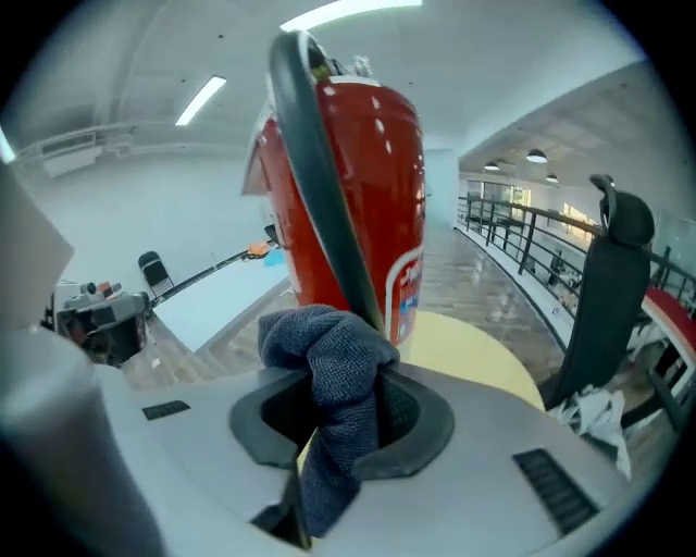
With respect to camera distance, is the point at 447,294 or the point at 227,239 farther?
the point at 227,239

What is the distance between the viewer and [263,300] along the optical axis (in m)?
0.58

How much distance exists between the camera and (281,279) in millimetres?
695

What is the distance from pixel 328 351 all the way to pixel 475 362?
0.43 meters

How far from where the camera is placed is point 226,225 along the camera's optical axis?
3.56 m

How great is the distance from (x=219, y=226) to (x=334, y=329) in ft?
15.42

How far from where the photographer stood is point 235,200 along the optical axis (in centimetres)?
361.7

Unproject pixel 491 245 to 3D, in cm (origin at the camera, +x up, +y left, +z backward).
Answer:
(61.3, -287.1, -259.6)

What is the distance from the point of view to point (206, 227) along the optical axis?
3073 millimetres

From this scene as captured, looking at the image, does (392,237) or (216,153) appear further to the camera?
(216,153)

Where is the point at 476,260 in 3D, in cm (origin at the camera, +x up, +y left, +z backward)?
(27.4, -227.2, -239.9)

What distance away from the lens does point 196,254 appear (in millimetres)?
2967

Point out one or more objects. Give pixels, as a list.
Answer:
- bunched cloth [332, 371]
- extinguisher [370, 197]

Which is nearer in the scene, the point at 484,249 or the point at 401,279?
the point at 401,279

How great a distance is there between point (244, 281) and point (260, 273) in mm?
90

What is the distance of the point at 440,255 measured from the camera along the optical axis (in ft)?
9.03

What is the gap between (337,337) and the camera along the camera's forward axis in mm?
76

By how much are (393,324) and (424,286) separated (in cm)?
206.7
